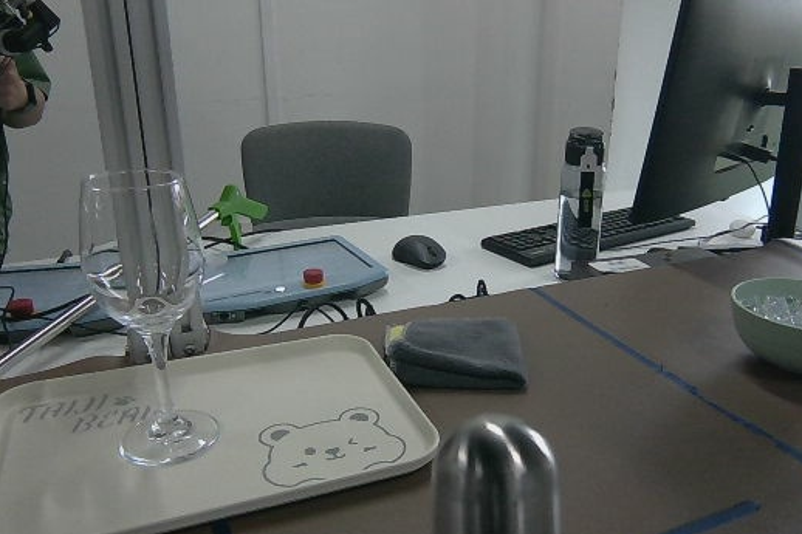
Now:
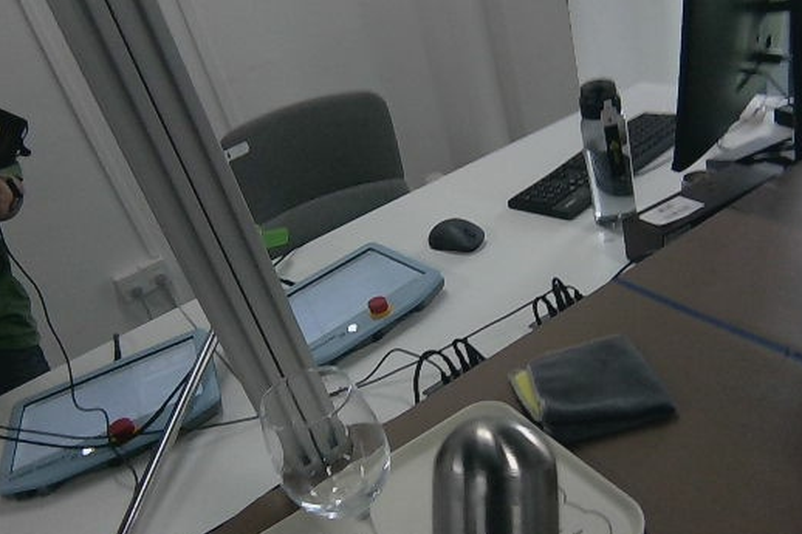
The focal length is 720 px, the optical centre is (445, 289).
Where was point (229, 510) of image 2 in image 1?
hidden
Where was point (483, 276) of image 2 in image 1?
[428, 288]
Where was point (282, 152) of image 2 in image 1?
[300, 160]
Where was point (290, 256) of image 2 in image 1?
[261, 235]
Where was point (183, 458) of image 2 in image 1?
[65, 353]
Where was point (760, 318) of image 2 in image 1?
[650, 341]
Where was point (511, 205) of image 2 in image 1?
[484, 244]
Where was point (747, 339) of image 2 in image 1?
[627, 352]
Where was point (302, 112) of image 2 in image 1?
[330, 129]
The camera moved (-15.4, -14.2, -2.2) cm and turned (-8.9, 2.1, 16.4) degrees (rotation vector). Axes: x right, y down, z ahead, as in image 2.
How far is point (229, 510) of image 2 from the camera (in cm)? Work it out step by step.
Same point in image 1: hidden, so can't triangulate
Depth by eye ≈ 82.1 cm
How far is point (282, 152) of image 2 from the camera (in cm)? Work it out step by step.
Same point in image 1: (300, 160)
Lens distortion: small
With the camera's turn undone = (300, 160) rotated by (8.9, -2.1, -16.4) degrees = (218, 93)
Disparity in x = 218 − 282 = -64 px
Pixels from centre = 218 − 445 = -227 px
Depth = (focal length × move right − pixels from centre × move ahead) ÷ disparity = (720 × (-15.4) − (-227) × (-2.2)) ÷ (-64) = (-11088 − 499.4) ÷ (-64) = -11587.4 ÷ (-64) = 181.1 cm
